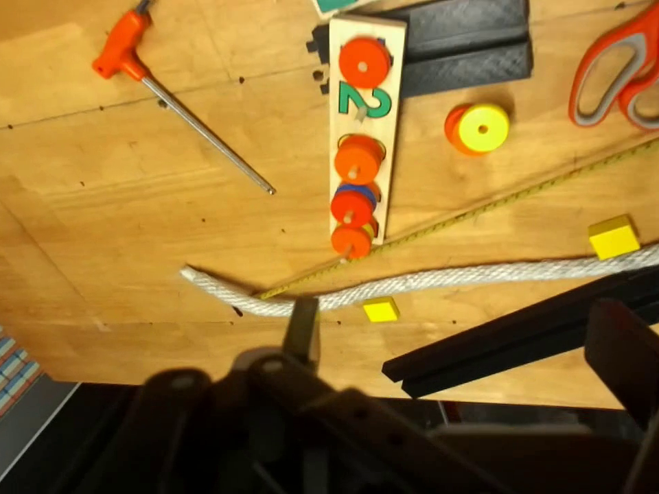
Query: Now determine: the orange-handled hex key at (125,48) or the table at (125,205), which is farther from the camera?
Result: table
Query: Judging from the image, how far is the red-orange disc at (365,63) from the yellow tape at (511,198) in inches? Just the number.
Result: 6.6
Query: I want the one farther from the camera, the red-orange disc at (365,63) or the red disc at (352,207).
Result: red disc
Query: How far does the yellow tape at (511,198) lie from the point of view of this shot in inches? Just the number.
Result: 16.5
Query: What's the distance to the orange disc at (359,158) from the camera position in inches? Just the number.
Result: 15.7
